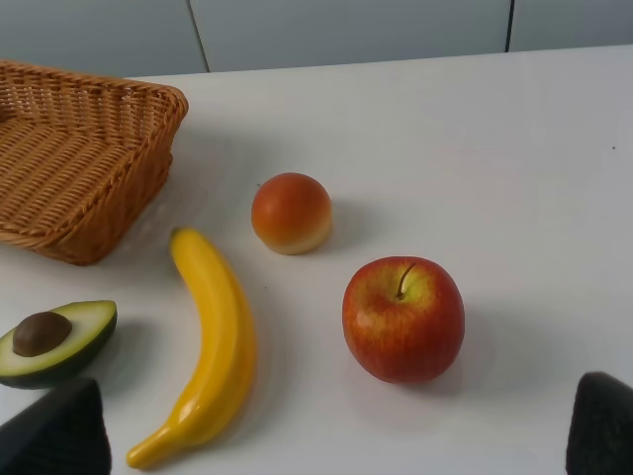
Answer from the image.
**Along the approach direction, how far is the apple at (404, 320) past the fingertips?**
20.6 centimetres.

